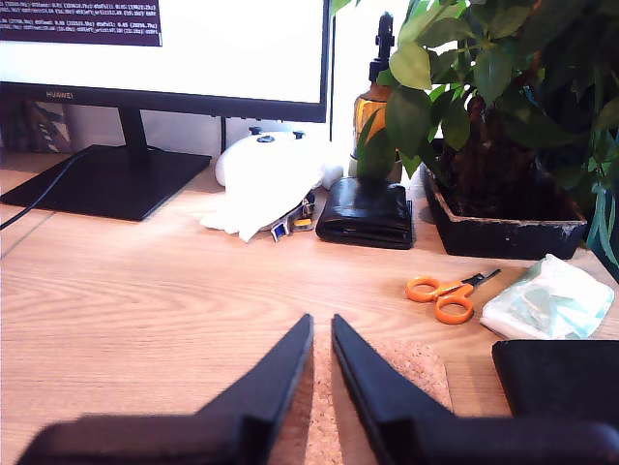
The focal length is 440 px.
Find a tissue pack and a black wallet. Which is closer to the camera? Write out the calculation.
Tissue pack: at (546, 299), depth ≈ 31.8 cm
Black wallet: at (367, 211), depth ≈ 43.9 cm
Comparison: 31.8 < 43.9
Closer: tissue pack
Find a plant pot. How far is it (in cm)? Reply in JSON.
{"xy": [503, 228], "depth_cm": 39.3}
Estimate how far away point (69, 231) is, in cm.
44.9
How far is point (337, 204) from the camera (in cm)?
45.0
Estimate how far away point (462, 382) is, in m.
0.29
